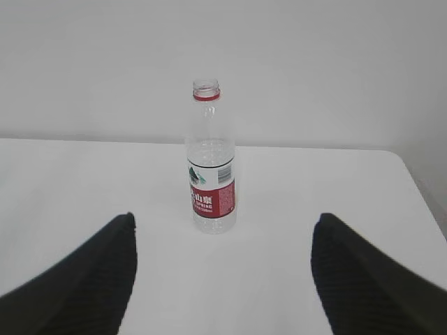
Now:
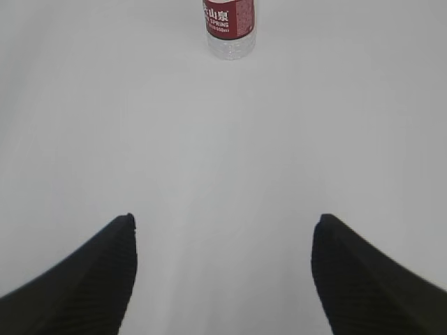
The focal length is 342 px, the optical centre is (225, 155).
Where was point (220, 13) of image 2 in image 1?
[205, 198]
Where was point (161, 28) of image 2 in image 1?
[152, 203]
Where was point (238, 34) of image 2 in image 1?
[221, 213]
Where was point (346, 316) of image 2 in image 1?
on the gripper
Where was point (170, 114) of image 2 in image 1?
[154, 292]
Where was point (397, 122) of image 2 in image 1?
hidden
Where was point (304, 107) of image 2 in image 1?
[284, 285]
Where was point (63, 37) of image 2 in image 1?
[59, 212]
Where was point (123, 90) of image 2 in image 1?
hidden
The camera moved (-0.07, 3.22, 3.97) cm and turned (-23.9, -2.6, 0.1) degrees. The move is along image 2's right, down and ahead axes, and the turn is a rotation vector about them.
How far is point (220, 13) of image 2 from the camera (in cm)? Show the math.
In image 1: (205, 198)
Lens distortion: small
Corrected for the turn = (205, 198) rotated by (23.9, 2.6, -0.1) degrees = (220, 52)
Shift in y = 52 - 13 = 39 px
Pixels from centre = 52 - 155 = -103 px
Depth = (focal length × move down - pixels from centre × move ahead) / shift = (342 × 3.22 - (-103) × 3.97) / 39 = (1101.24 - (-408.91)) / 39 = 1510.15 / 39 = 38.7 cm
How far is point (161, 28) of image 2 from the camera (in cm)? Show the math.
In image 1: (152, 203)
Lens distortion: small
Corrected for the turn = (152, 203) rotated by (23.9, 2.6, -0.1) degrees = (166, 58)
Shift in y = 58 - 28 = 30 px
Pixels from centre = 58 - 155 = -97 px
Depth = (focal length × move down - pixels from centre × move ahead) / shift = (342 × 3.22 - (-97) × 3.97) / 30 = (1101.24 - (-385.09)) / 30 = 1486.33 / 30 = 49.5 cm
